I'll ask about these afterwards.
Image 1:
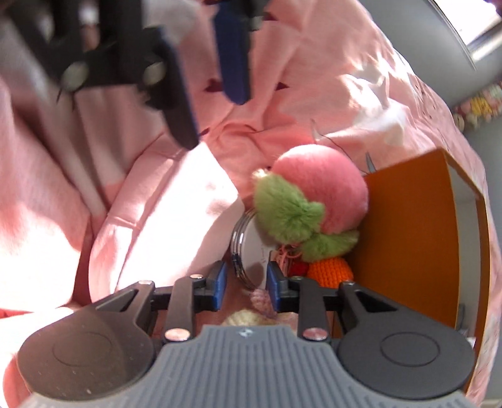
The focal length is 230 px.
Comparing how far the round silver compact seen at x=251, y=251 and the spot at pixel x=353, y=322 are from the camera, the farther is the round silver compact seen at x=251, y=251.
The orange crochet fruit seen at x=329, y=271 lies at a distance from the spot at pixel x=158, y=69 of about 6.5 in.
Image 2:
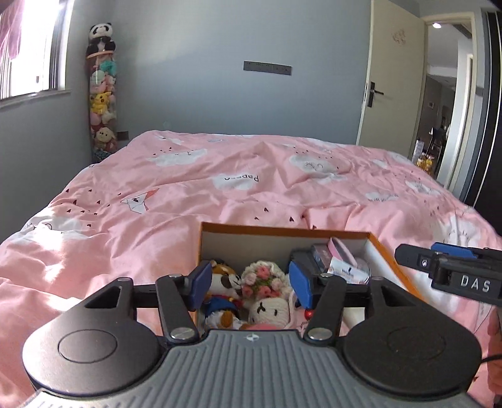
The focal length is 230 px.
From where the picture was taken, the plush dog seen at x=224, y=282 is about 12.3 in away.
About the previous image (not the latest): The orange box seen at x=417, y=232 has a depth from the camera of 5.2 in.
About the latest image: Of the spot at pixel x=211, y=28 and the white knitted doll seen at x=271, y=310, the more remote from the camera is the spot at pixel x=211, y=28.
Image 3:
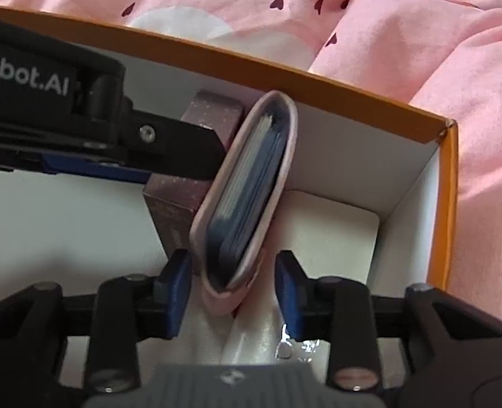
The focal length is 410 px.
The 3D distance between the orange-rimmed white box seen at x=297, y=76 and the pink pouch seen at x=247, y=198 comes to 2.2 in.
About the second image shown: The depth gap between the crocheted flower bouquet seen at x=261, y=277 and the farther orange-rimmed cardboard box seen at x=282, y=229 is 2.0 in.
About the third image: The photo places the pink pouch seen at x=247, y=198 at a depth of 5.3 in.
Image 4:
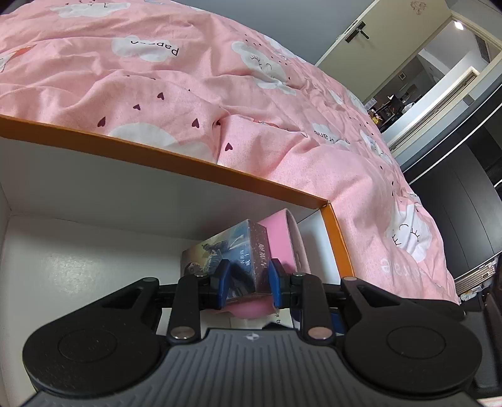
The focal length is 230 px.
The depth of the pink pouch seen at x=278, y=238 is 6.3 in.
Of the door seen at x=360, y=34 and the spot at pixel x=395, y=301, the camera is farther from the door seen at x=360, y=34.
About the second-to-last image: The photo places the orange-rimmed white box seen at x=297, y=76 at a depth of 6.2 in.
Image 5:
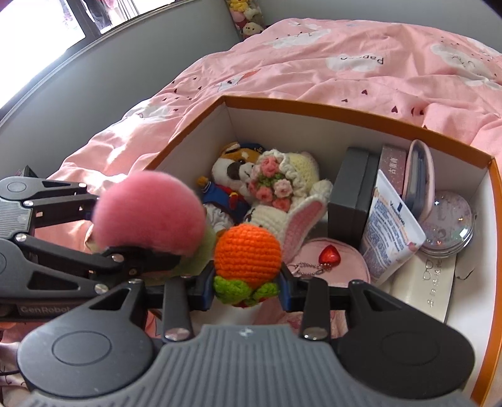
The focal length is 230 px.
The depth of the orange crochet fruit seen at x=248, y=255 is 4.6 in.
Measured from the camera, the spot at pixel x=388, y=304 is 2.7 in away.
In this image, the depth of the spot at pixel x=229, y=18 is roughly 62.5 in.
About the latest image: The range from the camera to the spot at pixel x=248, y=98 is 9.1 in.
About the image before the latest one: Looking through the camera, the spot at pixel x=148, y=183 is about 6.1 in away.
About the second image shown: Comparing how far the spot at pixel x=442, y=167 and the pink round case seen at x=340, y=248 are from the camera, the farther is the spot at pixel x=442, y=167.
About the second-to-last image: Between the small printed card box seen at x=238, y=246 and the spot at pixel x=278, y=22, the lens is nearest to the small printed card box seen at x=238, y=246.
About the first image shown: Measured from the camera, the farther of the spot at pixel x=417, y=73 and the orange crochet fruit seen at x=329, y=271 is the spot at pixel x=417, y=73.
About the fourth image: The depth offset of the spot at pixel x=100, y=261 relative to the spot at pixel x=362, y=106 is -39.2 in.
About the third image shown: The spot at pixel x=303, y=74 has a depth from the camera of 6.1 in.
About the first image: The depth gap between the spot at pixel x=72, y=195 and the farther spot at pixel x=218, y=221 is 2.4 in.
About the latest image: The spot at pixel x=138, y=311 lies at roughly 2.8 in from the camera.
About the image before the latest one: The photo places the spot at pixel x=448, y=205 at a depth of 53.5 in.
